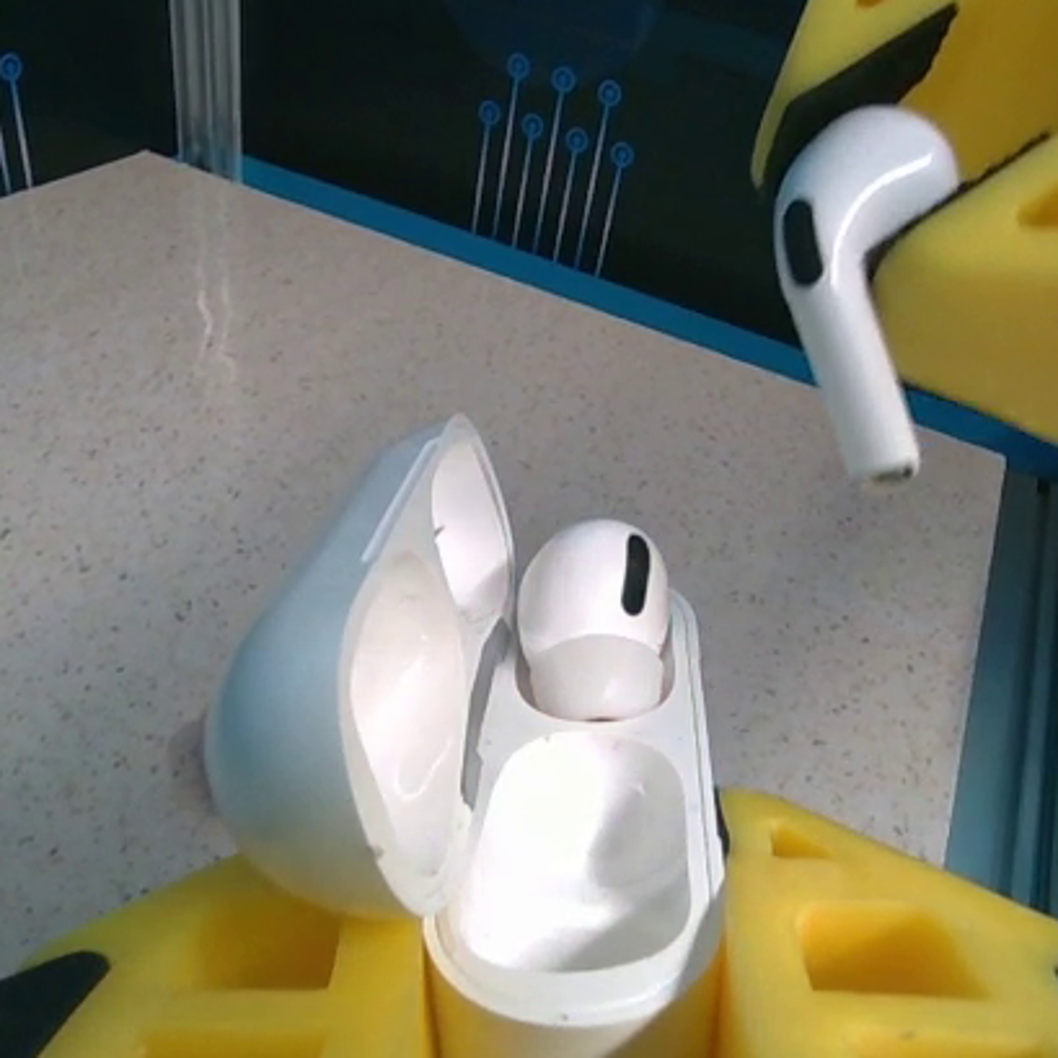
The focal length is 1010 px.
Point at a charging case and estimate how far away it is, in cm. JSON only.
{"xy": [389, 774], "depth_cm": 6.5}
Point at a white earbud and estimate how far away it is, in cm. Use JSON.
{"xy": [878, 172], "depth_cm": 8.2}
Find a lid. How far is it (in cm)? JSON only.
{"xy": [342, 710], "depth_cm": 5.9}
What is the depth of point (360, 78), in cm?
78.9
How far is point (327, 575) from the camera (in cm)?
6.9
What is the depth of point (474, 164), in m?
0.78
